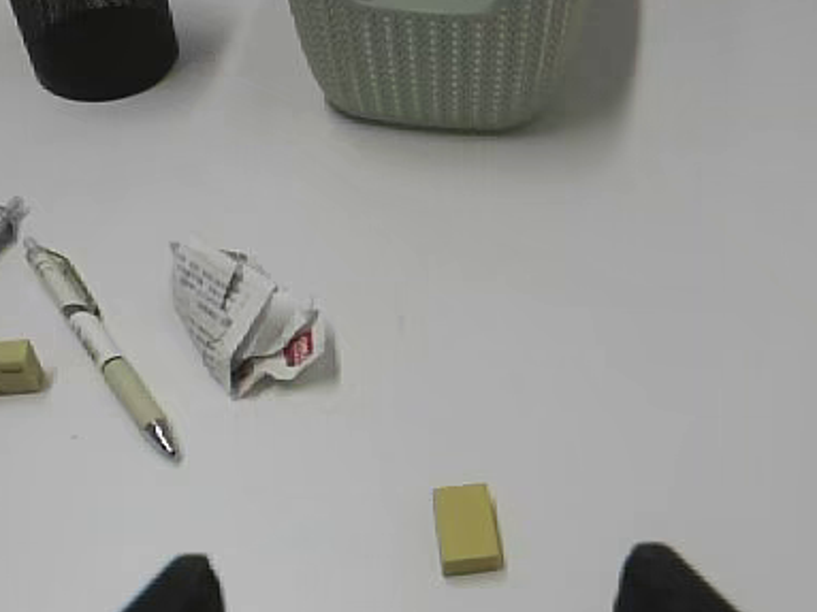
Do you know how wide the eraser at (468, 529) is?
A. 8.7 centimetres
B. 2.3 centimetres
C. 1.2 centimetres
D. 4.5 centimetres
B
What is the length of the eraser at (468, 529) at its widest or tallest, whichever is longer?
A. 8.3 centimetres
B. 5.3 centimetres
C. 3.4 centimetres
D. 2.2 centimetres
C
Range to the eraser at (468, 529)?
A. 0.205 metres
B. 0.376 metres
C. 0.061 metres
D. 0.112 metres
B
